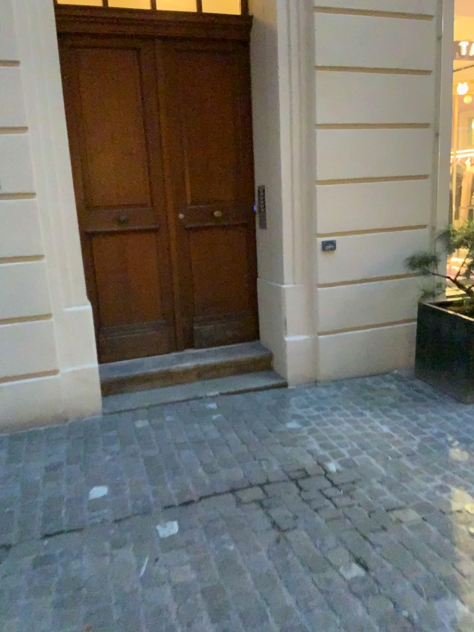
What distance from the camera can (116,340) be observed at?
4.09 metres

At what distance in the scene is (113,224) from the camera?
3959 mm

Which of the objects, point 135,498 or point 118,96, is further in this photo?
point 118,96

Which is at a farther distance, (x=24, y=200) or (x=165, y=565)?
(x=24, y=200)

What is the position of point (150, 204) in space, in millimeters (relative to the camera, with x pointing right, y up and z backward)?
(-649, 792, -4023)

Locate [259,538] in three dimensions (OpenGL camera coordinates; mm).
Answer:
(97, -957, -2209)

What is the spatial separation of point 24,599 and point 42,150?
2.41m

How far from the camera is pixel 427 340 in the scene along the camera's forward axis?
4004 mm

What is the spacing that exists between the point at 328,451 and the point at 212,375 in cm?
135

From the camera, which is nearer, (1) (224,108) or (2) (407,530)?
(2) (407,530)

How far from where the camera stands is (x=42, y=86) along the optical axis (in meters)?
3.15

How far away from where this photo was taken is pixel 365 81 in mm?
3768

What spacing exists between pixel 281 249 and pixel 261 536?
221 centimetres

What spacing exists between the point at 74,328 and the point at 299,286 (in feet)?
5.30

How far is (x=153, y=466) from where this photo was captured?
9.46 feet

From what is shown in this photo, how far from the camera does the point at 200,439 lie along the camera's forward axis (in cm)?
319

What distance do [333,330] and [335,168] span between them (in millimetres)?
1211

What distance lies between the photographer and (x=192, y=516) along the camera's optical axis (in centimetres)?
241

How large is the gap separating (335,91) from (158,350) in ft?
7.68

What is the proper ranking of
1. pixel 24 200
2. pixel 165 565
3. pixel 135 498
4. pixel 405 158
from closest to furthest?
pixel 165 565, pixel 135 498, pixel 24 200, pixel 405 158

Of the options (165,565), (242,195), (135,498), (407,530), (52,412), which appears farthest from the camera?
(242,195)

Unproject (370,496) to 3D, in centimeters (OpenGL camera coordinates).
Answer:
(64, -89, -252)

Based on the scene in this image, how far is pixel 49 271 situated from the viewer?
3330mm
